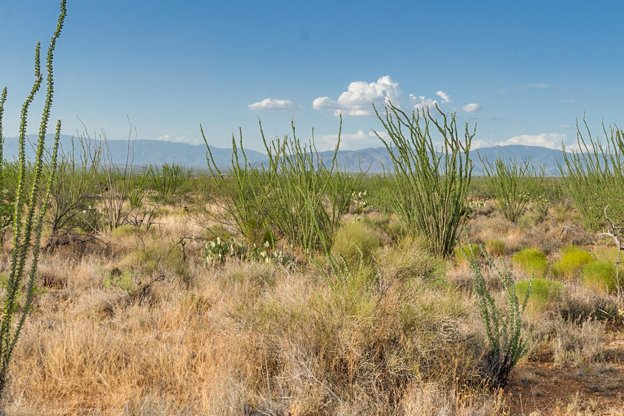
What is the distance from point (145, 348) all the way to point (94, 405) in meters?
0.89

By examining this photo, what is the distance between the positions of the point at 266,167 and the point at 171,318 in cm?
499

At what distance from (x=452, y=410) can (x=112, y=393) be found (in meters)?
2.54

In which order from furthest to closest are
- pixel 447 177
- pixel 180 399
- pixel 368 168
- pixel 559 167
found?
pixel 559 167
pixel 368 168
pixel 447 177
pixel 180 399

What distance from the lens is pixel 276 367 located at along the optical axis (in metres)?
5.02

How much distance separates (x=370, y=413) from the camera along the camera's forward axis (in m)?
4.37

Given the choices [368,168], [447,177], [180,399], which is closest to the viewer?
[180,399]

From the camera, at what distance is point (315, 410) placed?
4398 mm

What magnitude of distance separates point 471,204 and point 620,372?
39.6 ft

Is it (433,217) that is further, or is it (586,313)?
(433,217)

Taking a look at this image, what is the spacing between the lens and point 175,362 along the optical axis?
501 cm

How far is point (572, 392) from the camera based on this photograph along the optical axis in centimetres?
475

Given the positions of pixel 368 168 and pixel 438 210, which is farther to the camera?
pixel 368 168

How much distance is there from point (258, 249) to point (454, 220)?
10.2ft

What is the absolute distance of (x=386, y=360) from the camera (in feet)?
15.6

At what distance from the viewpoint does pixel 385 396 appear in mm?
4459

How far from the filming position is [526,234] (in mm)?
13003

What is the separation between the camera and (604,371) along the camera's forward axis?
518cm

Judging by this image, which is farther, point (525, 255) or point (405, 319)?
point (525, 255)

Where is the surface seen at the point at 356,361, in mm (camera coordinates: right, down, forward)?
(376, 1221, 4796)

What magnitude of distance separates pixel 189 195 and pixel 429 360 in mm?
14154

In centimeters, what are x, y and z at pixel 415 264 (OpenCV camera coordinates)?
(123, 66, 690)

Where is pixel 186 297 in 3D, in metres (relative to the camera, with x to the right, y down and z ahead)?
(-1.39, 1.01, 7.04)
